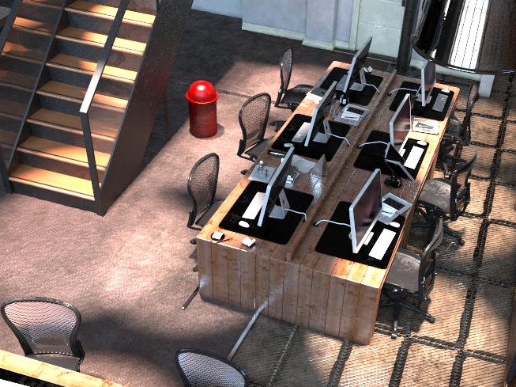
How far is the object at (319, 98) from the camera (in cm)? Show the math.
Opposite edges: (314, 103), (332, 86)
Actual span ≈ 30.9 cm
Span in pixels = √((332 − 314)² + (103 − 86)²) = 25 px
Focal length ≈ 700 px
Depth = focal length × actual span / span in pixels = 700 × 30.9 / 25 = 865.2 cm
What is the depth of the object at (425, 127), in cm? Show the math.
Opposite edges: (412, 124), (439, 128)
Actual span ≈ 32.3 cm
Span in pixels = √((439 − 412)² + (128 − 124)²) = 27 px
Depth = focal length × actual span / span in pixels = 700 × 32.3 / 27 = 837.4 cm
